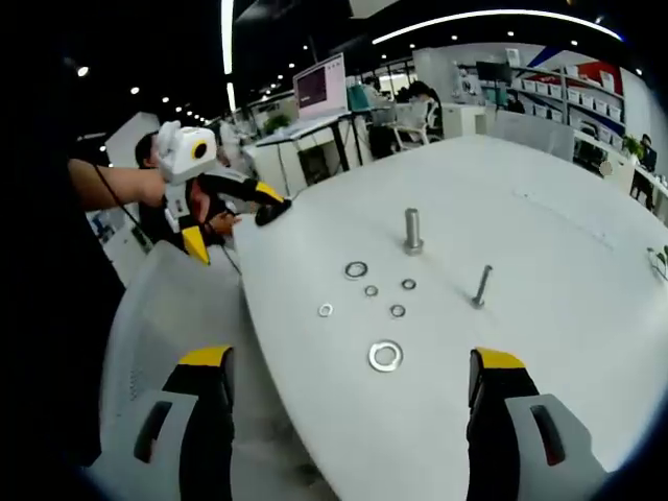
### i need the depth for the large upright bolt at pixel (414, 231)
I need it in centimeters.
~28.9 cm

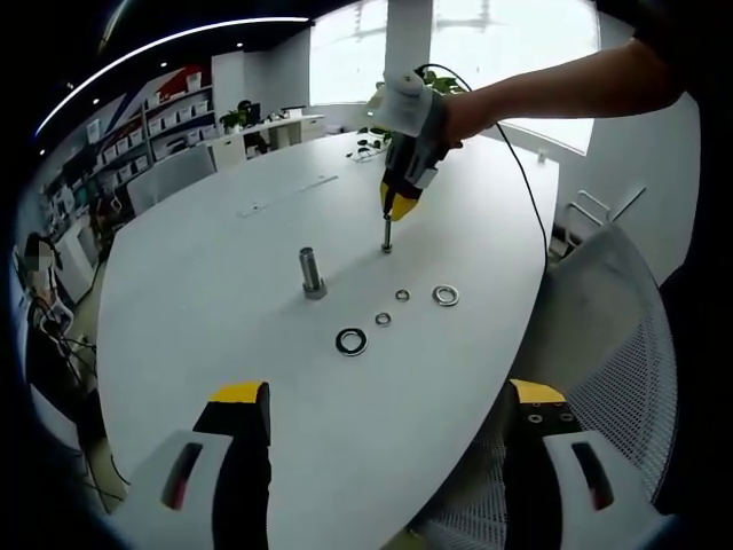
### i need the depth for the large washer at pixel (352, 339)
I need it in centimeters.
~25.6 cm

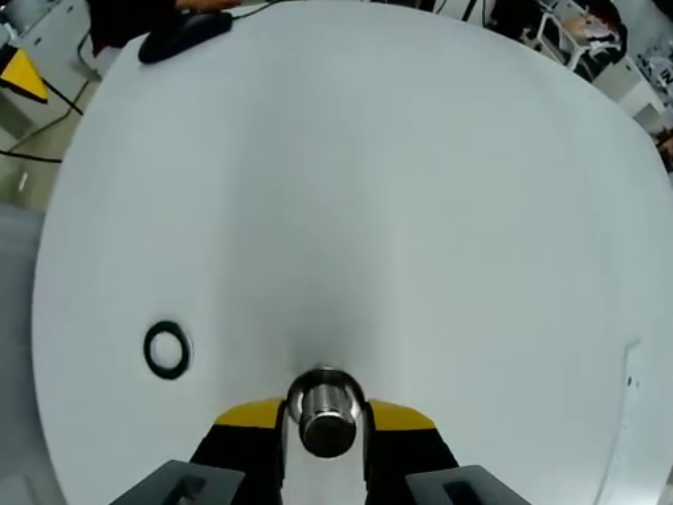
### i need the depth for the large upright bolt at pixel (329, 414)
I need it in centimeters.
~7.7 cm

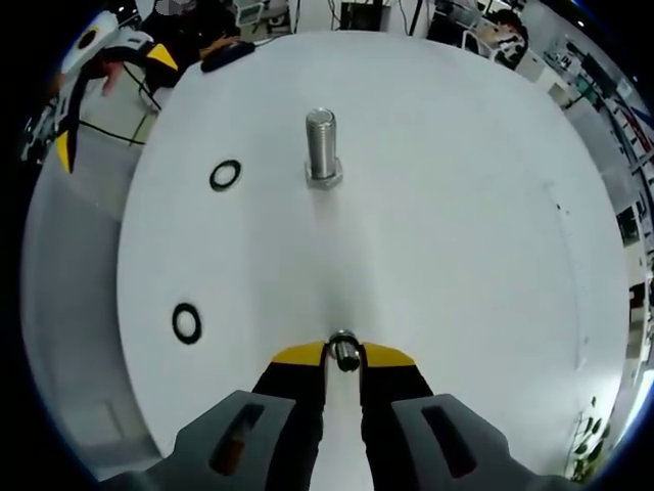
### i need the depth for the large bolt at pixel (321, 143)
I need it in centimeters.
~12.9 cm

